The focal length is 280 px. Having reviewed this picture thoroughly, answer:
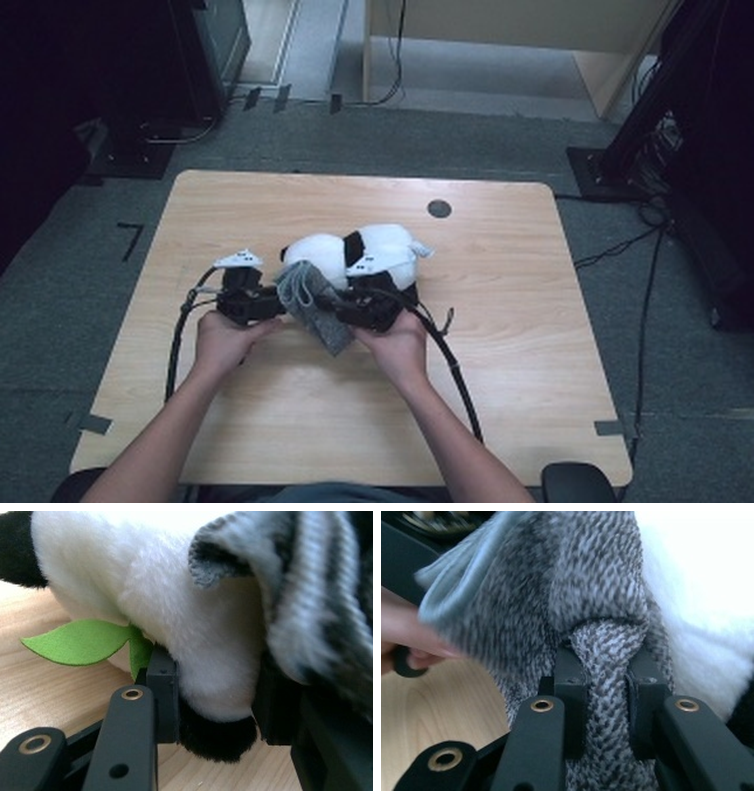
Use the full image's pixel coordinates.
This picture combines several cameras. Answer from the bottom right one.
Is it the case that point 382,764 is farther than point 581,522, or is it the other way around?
point 382,764

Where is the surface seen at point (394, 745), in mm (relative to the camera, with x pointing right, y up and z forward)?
(-137, -75, 221)

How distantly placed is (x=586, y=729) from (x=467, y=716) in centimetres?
16.5

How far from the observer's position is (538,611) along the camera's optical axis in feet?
0.308

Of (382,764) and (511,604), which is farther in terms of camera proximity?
(382,764)

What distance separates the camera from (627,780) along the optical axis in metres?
0.078

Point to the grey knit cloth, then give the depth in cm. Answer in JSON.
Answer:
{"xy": [580, 576], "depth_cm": 8.4}

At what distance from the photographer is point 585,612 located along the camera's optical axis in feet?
0.283

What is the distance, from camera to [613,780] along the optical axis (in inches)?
3.06

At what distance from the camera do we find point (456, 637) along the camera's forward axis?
8.9cm

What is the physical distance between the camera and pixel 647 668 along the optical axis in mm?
82

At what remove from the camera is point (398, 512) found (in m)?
0.124

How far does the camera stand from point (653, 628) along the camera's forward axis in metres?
0.097

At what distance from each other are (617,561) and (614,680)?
36mm

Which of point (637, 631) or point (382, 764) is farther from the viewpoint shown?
point (382, 764)

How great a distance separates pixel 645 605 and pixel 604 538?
0.96 inches

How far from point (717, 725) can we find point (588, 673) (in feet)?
0.121

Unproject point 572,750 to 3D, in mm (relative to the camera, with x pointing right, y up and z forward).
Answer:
(2, -28, 79)
